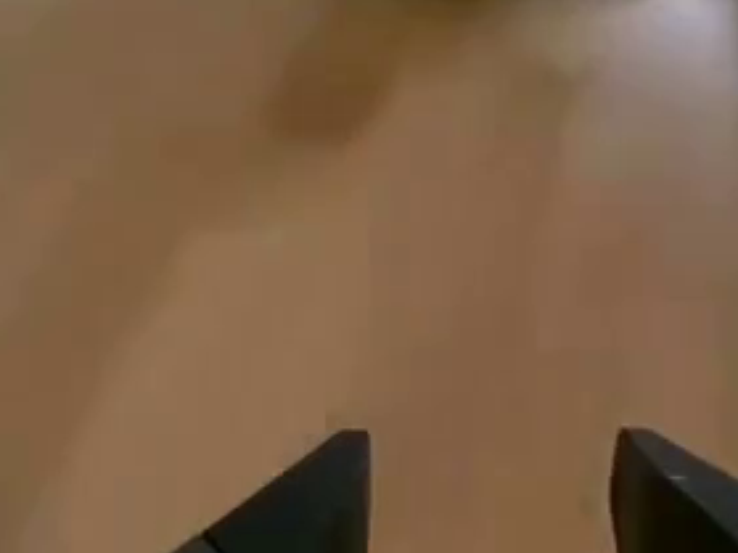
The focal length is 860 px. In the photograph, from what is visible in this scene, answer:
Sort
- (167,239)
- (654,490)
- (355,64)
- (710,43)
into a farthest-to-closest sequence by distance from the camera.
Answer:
(710,43)
(355,64)
(167,239)
(654,490)

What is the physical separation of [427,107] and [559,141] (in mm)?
69

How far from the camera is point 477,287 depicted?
370mm

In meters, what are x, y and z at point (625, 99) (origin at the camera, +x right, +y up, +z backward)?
(0.138, 0.095, -0.459)

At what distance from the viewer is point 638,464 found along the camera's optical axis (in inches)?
3.72

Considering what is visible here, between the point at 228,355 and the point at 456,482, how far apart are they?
9.9 cm

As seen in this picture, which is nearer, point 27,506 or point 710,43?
point 27,506

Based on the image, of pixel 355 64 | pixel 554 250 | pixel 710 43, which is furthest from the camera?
pixel 710 43

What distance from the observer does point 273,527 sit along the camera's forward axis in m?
0.076

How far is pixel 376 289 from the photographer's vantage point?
1.178 ft

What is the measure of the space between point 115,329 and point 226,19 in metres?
0.182

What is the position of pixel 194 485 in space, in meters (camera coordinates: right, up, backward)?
(-0.061, -0.073, -0.298)

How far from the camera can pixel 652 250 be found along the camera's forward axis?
402 millimetres

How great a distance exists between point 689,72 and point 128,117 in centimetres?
30.6

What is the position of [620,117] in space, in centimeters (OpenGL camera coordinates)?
(13.3, 8.3, -45.0)

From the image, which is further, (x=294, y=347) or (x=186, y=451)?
(x=294, y=347)

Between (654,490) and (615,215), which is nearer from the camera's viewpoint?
(654,490)

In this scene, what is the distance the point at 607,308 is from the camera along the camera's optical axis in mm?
377

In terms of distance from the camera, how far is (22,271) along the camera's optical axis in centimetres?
33.4

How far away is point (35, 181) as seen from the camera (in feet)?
1.175

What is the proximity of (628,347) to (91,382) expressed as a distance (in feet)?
0.721

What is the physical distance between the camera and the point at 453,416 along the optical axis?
33.2 cm

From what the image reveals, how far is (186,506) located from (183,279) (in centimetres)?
9.4
